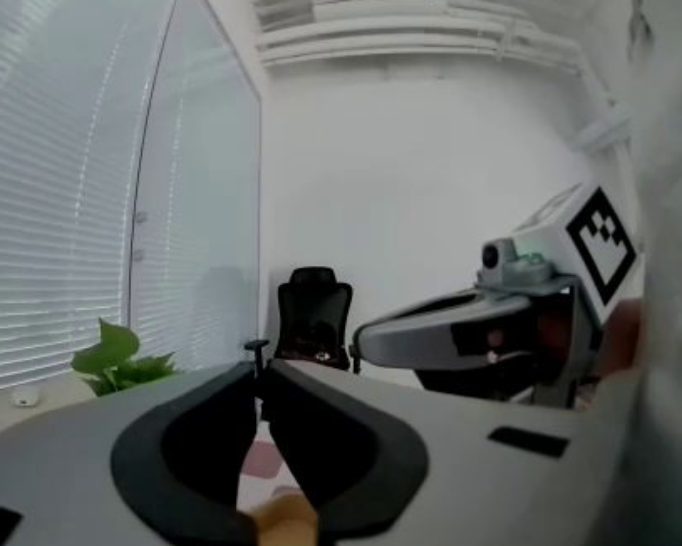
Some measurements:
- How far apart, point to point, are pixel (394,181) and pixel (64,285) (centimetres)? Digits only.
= 188
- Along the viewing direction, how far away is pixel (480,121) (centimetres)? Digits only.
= 182
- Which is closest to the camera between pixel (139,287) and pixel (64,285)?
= pixel (64,285)
